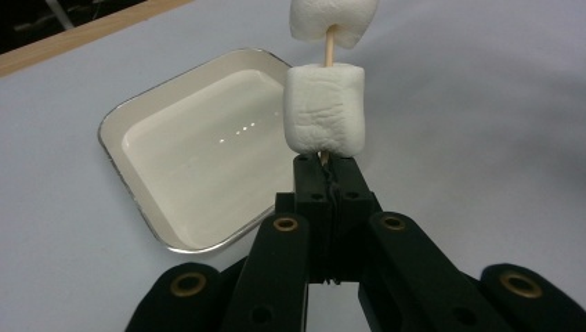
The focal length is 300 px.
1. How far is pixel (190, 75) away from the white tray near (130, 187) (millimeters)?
They're about 113 millimeters apart.
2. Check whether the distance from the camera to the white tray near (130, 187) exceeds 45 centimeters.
no
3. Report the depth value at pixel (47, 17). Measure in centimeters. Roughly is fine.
Maybe 136 centimeters.
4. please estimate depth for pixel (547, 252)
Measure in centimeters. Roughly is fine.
Its depth is about 17 centimeters.
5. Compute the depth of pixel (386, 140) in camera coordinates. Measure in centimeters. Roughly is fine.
Roughly 22 centimeters from the viewpoint.
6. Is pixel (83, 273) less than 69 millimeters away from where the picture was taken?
no
